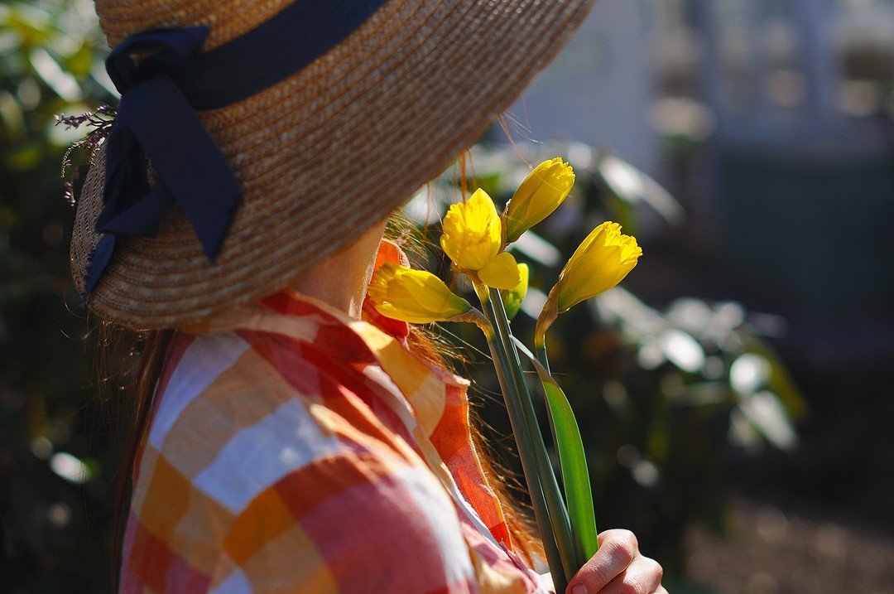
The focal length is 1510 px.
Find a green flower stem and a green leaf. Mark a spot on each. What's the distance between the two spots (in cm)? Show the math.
Green flower stem: pixel (525, 456), depth ≈ 102.8 cm
Green leaf: pixel (569, 460), depth ≈ 104.8 cm
Gap across the image ≈ 3.2 cm
Depth gap = 104.8 - 102.8 = 2.0 cm
Distance = √(gap across the image² + depth gap²) = √(3.2² + 2.0²) = 3.8 cm
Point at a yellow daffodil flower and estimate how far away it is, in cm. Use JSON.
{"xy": [590, 272], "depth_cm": 103.2}
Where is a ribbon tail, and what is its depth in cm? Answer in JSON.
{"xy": [185, 157], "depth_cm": 95.9}
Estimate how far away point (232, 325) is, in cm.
95.2
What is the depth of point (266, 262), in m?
0.94
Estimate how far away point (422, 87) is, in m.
0.96
